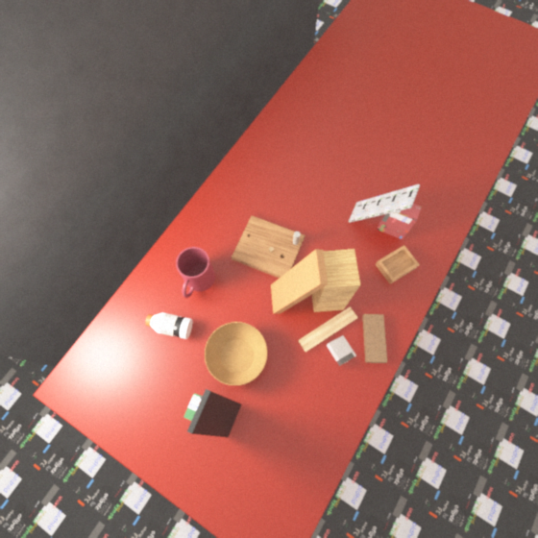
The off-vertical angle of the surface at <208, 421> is 11°.
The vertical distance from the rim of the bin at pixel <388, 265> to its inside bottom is 1.7 centimeters.
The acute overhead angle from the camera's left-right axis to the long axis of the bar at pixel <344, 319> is 32°.
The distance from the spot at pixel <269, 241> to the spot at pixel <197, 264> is 20.5 centimeters.
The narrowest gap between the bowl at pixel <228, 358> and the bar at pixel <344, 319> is 9.2 centimeters.
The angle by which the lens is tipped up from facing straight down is 20°.
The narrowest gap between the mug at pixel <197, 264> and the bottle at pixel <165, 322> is 4.8 centimeters.
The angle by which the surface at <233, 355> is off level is 0°.
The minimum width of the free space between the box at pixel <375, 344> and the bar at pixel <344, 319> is 1.5 centimeters.
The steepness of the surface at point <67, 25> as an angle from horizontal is 90°.
